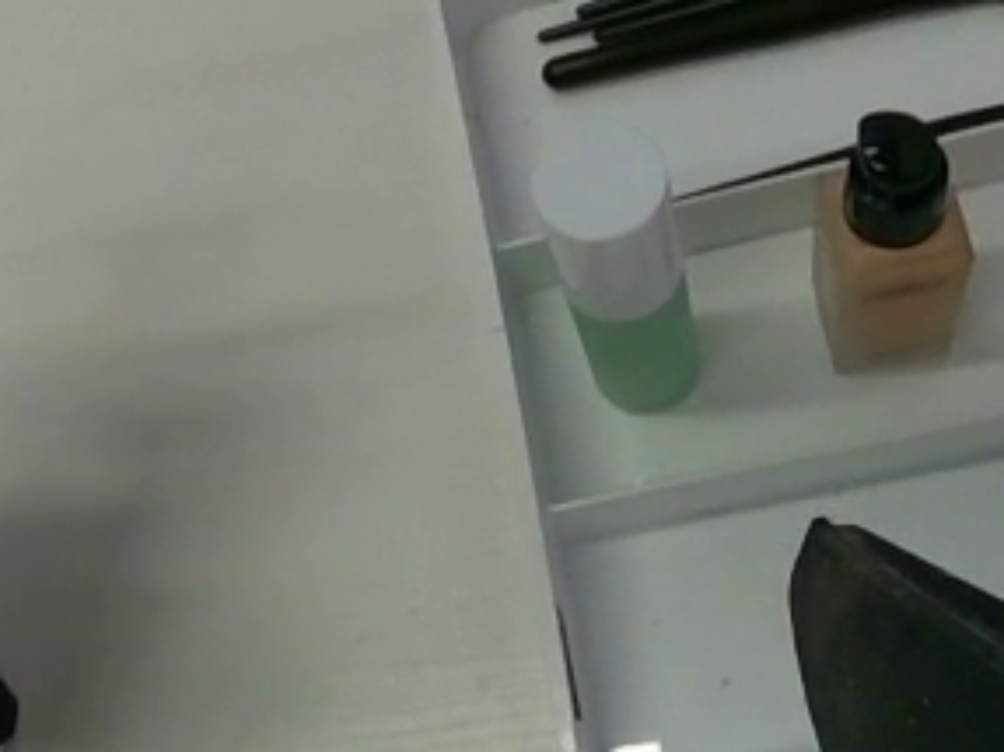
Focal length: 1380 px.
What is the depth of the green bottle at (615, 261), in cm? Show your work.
Actual span ≈ 2.8 cm
Edge pixels: (556, 273), (680, 250)
Span in pixels = sqrt((680 - 556)^2 + (273 - 250)^2) = 126 px
Depth = focal length * actual span / span in pixels = 1380 * 2.8 / 126 = 30.7 cm
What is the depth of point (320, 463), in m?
0.421
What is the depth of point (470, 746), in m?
0.380
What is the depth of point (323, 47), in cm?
47.6
